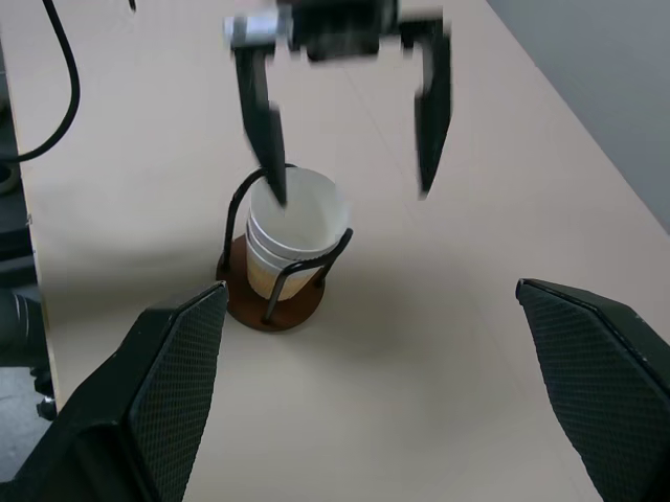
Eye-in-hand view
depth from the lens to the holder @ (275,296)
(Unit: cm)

About 33.1 cm from the camera.

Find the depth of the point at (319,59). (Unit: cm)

The depth is 20.2 cm.

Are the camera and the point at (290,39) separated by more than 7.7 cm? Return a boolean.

true

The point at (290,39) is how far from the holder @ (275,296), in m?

I'd say 0.198 m.

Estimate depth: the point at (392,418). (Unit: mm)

Estimated at 378 mm.

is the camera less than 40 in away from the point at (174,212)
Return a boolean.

true

